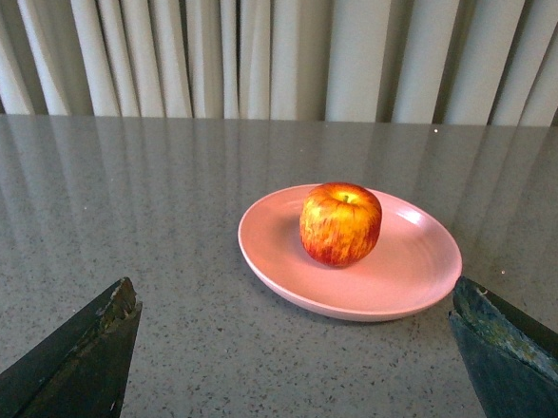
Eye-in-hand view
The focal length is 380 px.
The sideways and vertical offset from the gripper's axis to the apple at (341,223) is 0.062 m to the right and 0.097 m down.
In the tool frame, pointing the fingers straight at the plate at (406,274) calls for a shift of 0.125 m to the right and 0.150 m down.
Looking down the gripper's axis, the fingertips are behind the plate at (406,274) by 0.177 m.
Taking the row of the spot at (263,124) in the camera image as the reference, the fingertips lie below it.
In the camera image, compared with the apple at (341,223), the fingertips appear lower.
